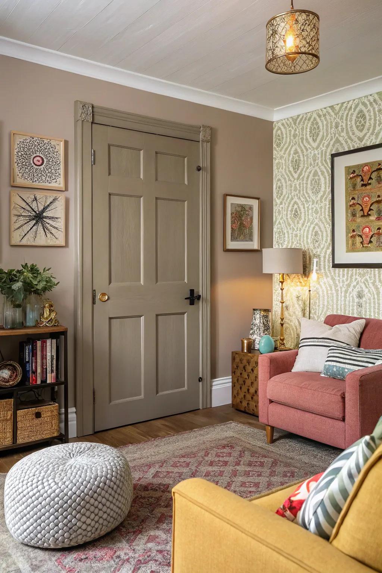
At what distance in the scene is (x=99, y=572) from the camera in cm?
191

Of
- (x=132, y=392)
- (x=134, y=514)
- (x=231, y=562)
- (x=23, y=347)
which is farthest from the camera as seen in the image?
(x=132, y=392)

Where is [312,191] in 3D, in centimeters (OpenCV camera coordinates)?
(109, -85, 438)

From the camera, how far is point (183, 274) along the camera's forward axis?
4.09 meters

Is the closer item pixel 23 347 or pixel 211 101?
pixel 23 347

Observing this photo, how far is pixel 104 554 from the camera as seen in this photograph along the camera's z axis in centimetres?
203

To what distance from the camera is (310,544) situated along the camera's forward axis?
1026 millimetres

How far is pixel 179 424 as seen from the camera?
3.78 meters

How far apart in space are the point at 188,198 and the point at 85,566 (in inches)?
112

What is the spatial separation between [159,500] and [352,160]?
9.92ft

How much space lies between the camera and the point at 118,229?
12.1 ft

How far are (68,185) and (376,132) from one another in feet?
7.94

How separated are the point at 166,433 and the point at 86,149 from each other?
2145mm

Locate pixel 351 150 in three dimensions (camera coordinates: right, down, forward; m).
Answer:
(1.32, -1.12, 4.01)

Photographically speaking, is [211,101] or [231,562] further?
[211,101]

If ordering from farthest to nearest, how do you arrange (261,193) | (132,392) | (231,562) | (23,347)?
1. (261,193)
2. (132,392)
3. (23,347)
4. (231,562)

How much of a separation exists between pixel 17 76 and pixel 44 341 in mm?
1771

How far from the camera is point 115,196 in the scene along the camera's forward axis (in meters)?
3.68

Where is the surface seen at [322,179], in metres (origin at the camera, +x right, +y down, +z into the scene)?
(1.16, -0.95, 4.30)

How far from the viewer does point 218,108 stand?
4277 millimetres

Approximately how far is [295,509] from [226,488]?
1405 millimetres

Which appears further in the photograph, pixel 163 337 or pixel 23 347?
pixel 163 337

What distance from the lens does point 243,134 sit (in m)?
4.47
